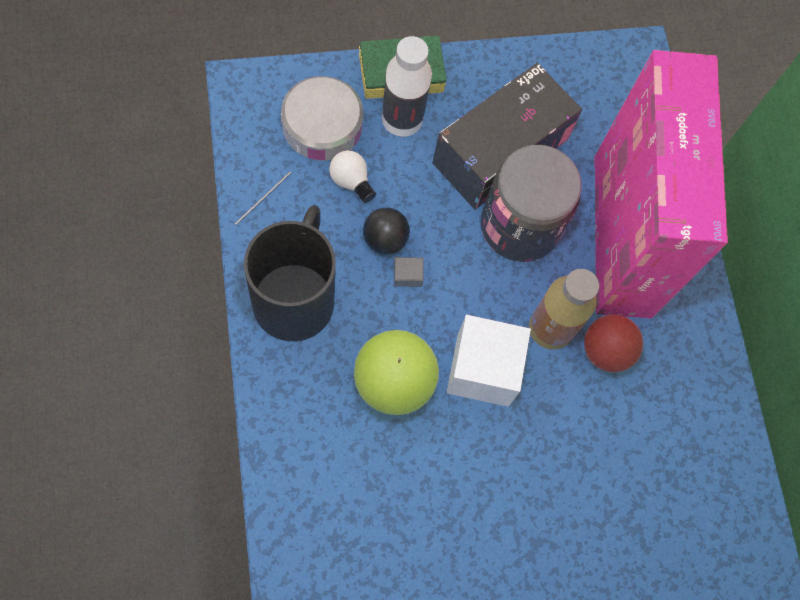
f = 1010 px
Any idea how far the ball near (386, 231) is from the mug near (291, 277) (centimetres)?
10.8
From this vantage point, how far off is the spot at (533, 246) (centimetres)?
99.4
The bulb near (352, 174) is how far from the spot at (323, 171) (centimetres)?
4.8
Looking at this photo, what's the depth of the mug near (291, 277) (centimetres)?
101.2
Guess how far the ball near (386, 231) is from the lens. I need it in centimetres.
99.1
